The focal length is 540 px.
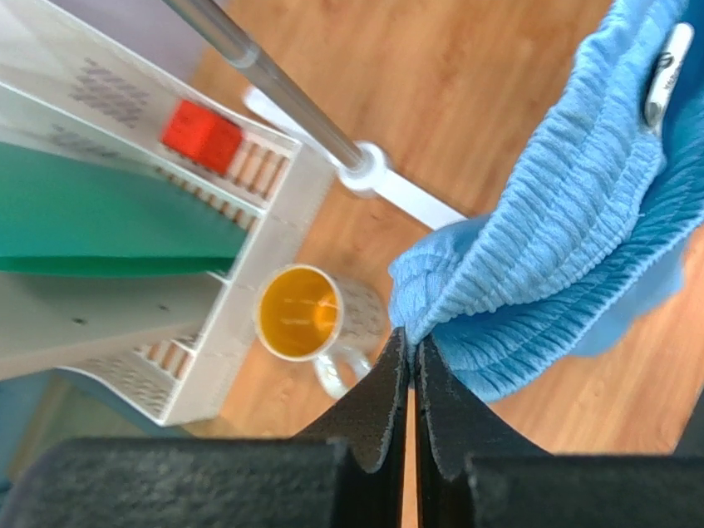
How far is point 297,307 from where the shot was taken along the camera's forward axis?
54.9 centimetres

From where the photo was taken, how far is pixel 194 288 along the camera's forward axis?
605 mm

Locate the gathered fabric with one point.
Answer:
(577, 216)

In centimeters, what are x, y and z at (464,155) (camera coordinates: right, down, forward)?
(12.3, -11.8, 58.0)

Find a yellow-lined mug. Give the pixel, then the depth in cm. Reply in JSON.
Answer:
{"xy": [302, 313], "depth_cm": 55.6}

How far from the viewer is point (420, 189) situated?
0.572 meters

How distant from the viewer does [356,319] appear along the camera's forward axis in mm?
507

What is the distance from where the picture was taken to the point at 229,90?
0.719 metres

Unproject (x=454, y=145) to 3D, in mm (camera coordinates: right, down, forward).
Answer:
(114, -130, 586)

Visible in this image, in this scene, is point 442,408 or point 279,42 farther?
point 279,42

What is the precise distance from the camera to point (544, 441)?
1.648 ft

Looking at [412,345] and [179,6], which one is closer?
[412,345]

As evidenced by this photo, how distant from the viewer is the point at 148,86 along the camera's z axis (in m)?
0.679

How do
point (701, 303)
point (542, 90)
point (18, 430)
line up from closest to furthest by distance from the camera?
point (701, 303) < point (542, 90) < point (18, 430)

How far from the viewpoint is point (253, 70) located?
39.3 cm

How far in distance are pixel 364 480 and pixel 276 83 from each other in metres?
0.408

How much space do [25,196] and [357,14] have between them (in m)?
0.417

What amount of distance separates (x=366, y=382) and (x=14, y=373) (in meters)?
0.419

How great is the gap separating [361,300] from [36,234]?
0.266m
